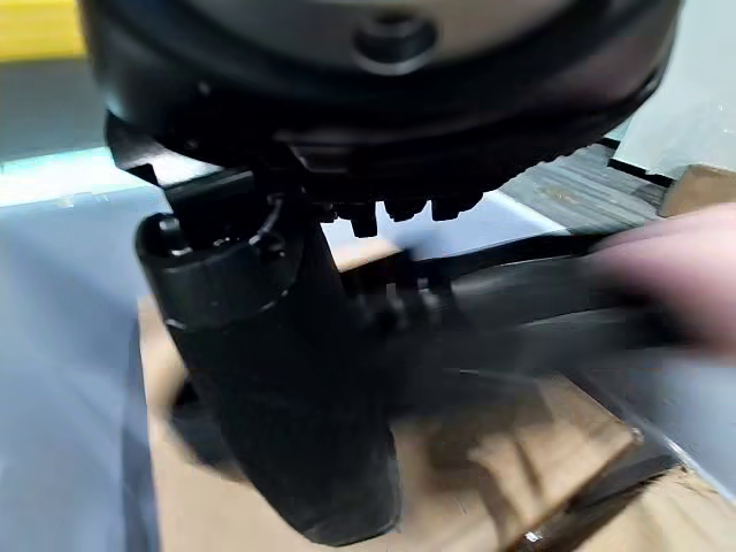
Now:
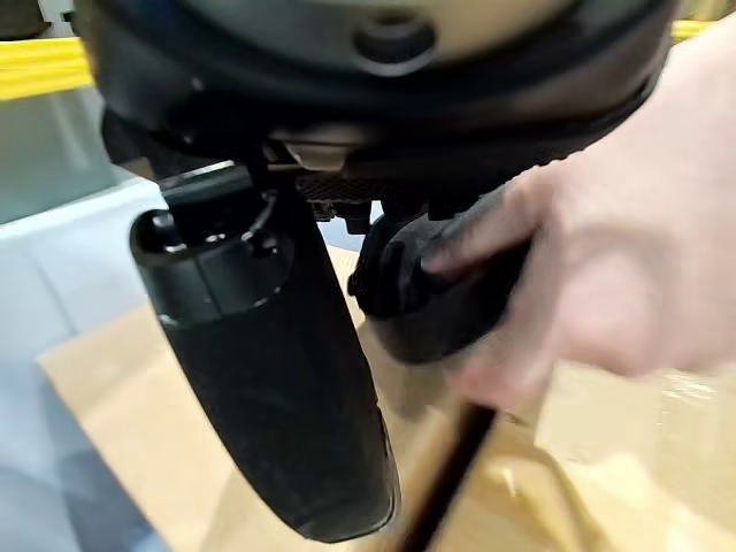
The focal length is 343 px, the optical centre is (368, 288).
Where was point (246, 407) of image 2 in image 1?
on the gripper
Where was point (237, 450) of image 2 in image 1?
on the gripper
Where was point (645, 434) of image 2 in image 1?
out of view
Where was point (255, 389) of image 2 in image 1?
on the gripper
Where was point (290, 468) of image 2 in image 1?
on the gripper
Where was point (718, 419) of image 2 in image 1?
out of view
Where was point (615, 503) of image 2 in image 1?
out of view
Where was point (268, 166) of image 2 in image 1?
on the gripper
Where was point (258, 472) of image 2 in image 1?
on the gripper
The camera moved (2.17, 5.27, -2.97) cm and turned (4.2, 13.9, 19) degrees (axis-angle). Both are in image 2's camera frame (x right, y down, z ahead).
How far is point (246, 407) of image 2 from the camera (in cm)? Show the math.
Match in image 1: it moves with the camera, so can't triangulate
Depth by eye ≈ 7.0 cm
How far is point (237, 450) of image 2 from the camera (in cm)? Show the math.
Match in image 1: it moves with the camera, so can't triangulate
Depth by eye ≈ 7.5 cm
